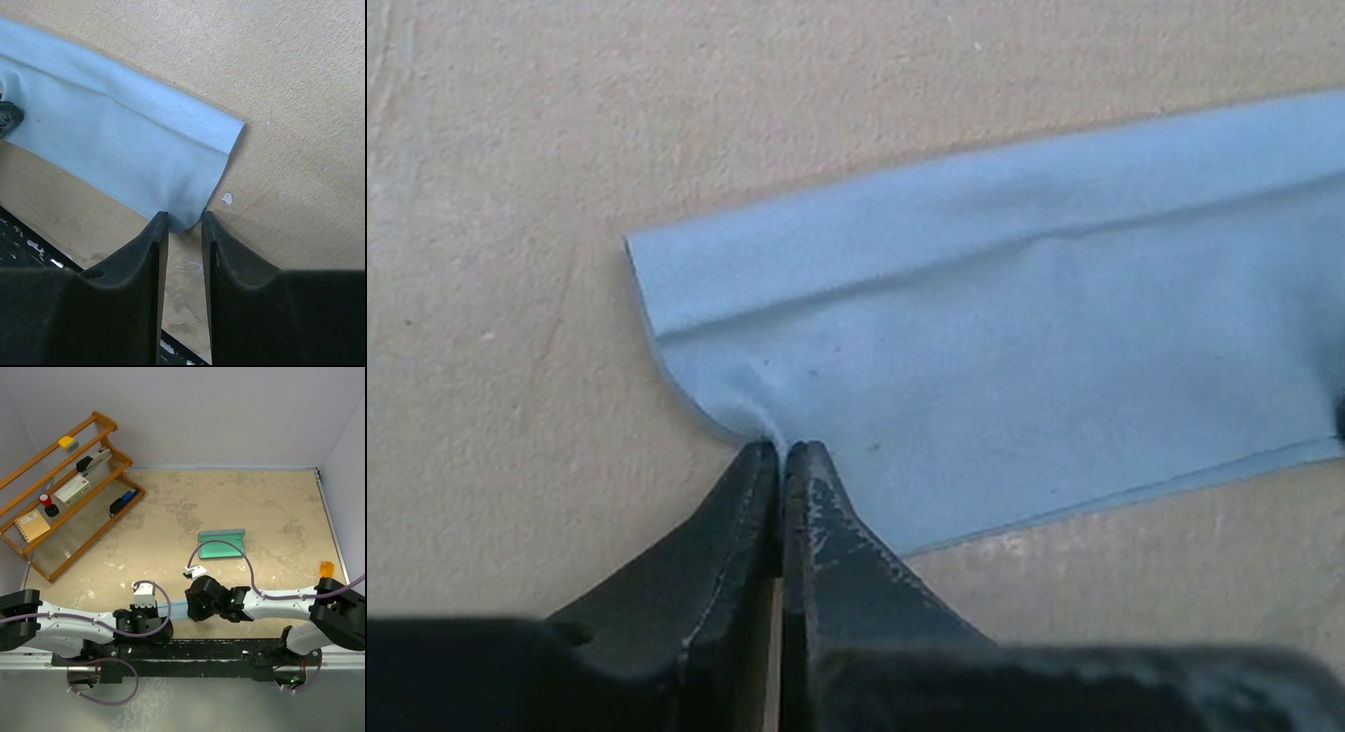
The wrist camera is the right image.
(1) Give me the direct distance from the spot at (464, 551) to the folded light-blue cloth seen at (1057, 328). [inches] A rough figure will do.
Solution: About 4 in apart.
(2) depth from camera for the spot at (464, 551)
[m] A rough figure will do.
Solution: Its depth is about 0.14 m.
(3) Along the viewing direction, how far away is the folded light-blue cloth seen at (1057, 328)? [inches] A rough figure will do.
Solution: Depth: 6 in.
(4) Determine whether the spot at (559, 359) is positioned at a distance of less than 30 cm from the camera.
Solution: yep
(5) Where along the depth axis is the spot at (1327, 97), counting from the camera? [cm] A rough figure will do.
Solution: Somewhere near 17 cm.
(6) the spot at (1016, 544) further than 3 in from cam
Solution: yep
